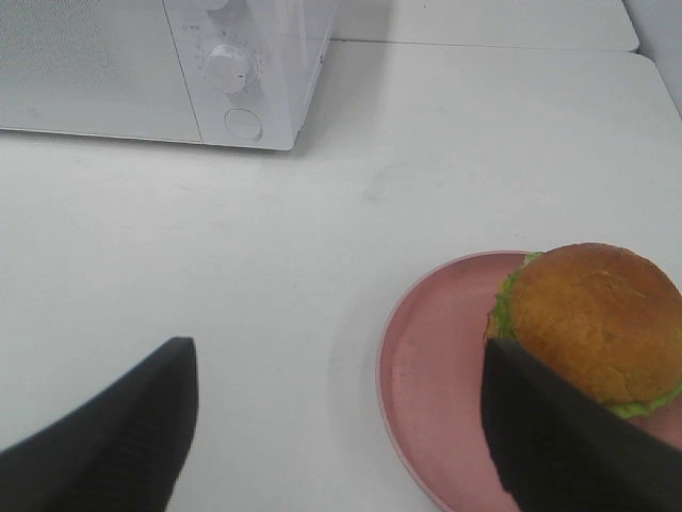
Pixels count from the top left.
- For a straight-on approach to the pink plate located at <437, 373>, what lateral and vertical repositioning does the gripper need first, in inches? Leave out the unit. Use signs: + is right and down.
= 2.9, 6.1
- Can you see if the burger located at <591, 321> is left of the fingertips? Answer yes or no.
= no
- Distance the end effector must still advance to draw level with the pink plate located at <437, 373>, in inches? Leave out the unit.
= 8.5
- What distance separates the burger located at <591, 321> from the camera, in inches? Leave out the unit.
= 11.7
